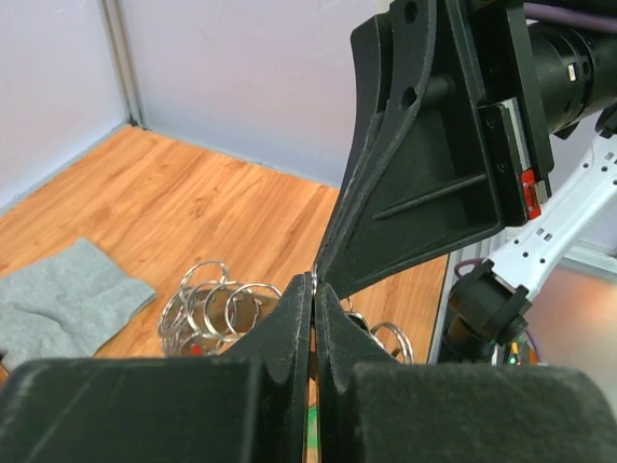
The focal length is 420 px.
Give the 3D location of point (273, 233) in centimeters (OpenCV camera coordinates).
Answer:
(-5.9, 0.4, 71.3)

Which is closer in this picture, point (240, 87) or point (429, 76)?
point (429, 76)

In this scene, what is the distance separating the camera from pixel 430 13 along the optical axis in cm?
14.8

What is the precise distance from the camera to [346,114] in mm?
776

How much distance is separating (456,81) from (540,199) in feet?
0.19

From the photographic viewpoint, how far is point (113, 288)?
1.924 ft

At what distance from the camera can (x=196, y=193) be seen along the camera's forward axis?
2.519ft

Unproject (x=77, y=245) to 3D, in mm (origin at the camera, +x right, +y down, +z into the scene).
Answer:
(-348, 21, 635)

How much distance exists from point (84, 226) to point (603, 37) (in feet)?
2.34

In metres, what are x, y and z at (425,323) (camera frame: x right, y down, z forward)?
(0.170, 0.134, 0.608)

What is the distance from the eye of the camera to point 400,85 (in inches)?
6.35

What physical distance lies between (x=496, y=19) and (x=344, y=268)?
0.11 m

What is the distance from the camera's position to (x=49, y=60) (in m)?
0.72

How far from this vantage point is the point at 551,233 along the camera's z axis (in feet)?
1.50

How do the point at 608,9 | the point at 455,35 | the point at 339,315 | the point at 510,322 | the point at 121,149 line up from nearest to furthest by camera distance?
the point at 339,315 → the point at 455,35 → the point at 608,9 → the point at 510,322 → the point at 121,149

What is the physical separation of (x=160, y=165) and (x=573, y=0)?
75.5 cm

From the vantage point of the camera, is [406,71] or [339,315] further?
[406,71]

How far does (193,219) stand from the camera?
0.72 meters

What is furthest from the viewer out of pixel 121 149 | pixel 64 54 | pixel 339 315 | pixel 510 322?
pixel 121 149

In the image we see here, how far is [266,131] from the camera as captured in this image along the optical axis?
2.820 feet

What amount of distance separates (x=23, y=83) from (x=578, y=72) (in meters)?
0.80

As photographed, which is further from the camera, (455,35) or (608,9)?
(608,9)

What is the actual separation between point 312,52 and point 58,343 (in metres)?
0.58
